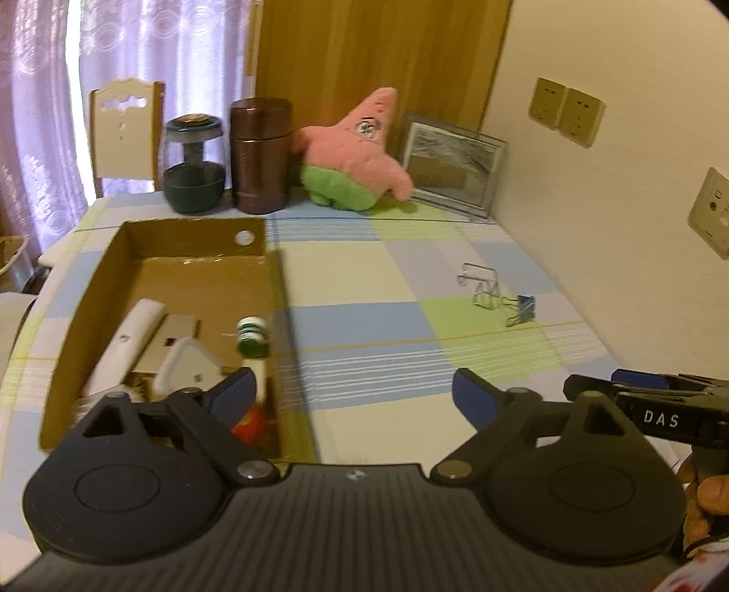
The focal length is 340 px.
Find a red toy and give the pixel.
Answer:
(249, 421)

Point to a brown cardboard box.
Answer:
(278, 291)

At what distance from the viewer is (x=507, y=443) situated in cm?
6.8

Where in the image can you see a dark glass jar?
(194, 170)

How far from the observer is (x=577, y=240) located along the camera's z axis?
49.0 centimetres

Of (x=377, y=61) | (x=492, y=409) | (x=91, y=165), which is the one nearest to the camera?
(x=492, y=409)

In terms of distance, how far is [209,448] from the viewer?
2.57 inches

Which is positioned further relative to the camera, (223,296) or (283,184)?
(283,184)

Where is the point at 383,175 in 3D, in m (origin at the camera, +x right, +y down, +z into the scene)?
(0.050, -0.201, 0.576)

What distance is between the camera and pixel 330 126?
0.609 metres

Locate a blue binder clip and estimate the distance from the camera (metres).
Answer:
(522,310), 0.434 metres

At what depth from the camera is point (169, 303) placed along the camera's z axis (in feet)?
1.251

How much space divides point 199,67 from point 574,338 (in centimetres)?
152.7

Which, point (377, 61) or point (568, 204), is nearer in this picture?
point (568, 204)

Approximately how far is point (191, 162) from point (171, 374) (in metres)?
0.401

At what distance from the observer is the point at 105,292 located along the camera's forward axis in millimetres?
329

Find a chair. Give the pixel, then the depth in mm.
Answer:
(125, 132), 929 mm

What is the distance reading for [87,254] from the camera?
1.373ft

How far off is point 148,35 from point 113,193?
2.265 ft

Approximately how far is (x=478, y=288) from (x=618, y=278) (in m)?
0.236

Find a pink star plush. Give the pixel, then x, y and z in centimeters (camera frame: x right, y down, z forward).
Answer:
(358, 154), at (0.5, -22.6, 54.1)

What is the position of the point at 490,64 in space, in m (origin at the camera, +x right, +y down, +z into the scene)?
(0.298, -0.494, 0.585)

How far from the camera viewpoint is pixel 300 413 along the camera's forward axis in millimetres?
311
